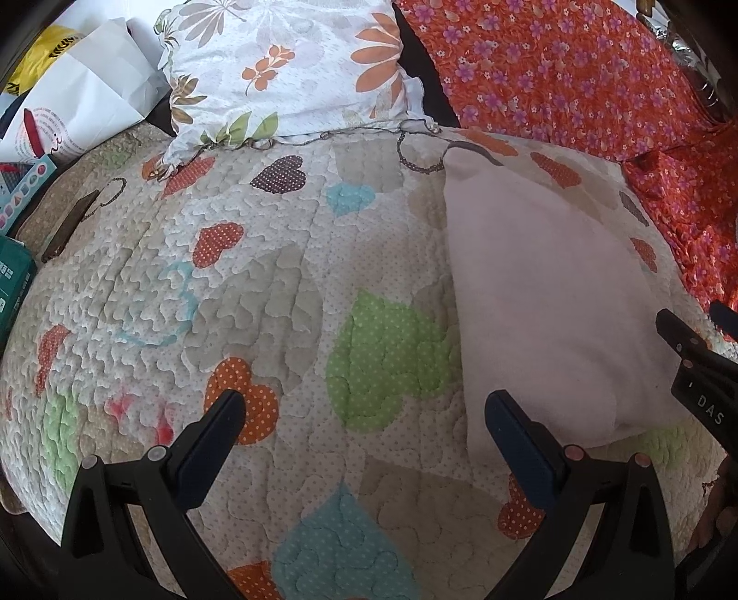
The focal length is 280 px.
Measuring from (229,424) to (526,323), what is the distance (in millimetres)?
148

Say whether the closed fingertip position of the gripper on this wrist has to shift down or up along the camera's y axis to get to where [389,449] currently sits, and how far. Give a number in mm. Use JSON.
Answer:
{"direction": "down", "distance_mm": 45}

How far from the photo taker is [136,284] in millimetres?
219

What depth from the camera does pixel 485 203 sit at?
0.618 ft

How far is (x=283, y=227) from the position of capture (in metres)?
0.253

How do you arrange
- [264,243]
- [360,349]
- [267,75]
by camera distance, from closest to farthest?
[360,349] < [264,243] < [267,75]

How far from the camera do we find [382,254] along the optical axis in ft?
0.749

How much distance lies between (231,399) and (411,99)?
46.6 cm

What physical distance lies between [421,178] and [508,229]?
14.4 cm

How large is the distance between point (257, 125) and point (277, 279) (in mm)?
270

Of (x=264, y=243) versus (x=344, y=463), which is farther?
(x=264, y=243)

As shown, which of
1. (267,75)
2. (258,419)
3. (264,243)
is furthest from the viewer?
(267,75)

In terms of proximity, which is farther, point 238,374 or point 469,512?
point 238,374

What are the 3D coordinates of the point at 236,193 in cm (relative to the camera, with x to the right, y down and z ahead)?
(-15.2, -13.5, 28.9)

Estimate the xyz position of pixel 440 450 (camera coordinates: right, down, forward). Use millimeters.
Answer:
(43, 81, 143)

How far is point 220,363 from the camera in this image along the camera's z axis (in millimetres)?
174

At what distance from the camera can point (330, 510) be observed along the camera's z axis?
0.125m

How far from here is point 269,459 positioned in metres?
0.141

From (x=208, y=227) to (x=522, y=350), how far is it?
0.303 meters

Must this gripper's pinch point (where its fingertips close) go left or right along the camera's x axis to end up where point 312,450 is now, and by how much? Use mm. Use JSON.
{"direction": "left", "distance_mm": 30}

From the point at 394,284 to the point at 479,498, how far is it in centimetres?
15.8

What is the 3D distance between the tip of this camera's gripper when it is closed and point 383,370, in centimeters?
4.4

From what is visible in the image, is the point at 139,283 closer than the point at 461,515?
No

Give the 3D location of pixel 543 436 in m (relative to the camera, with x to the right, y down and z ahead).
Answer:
(0.054, 0.039, 0.067)

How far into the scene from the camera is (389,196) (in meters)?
0.270

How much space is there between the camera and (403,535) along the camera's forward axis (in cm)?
11.5

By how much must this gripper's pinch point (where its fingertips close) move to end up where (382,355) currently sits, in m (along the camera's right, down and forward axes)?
(0.011, -0.004, 0.048)
